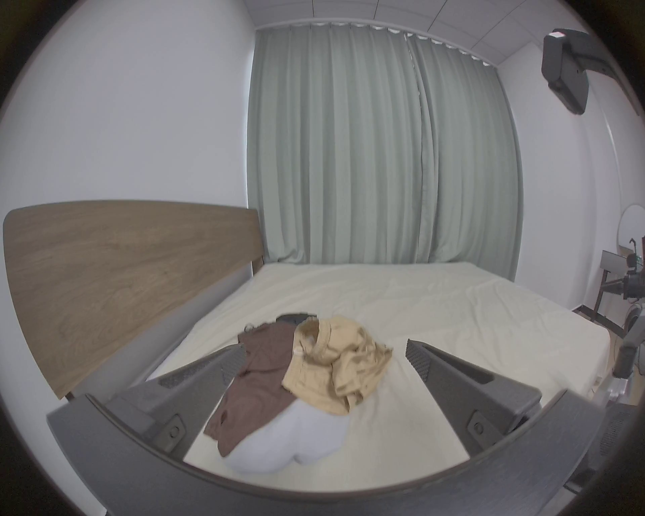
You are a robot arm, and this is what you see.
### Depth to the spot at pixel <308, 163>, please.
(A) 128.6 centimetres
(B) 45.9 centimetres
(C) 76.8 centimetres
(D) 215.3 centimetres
A

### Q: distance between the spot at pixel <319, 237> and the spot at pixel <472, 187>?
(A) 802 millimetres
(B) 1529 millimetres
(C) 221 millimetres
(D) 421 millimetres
B

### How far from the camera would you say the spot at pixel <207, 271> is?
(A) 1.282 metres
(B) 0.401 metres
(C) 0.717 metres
C

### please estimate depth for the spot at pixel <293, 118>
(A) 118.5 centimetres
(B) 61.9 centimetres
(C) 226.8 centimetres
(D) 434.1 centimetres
A

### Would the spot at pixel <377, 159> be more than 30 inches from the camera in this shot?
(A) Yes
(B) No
A

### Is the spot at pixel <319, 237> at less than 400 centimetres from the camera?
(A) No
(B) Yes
B

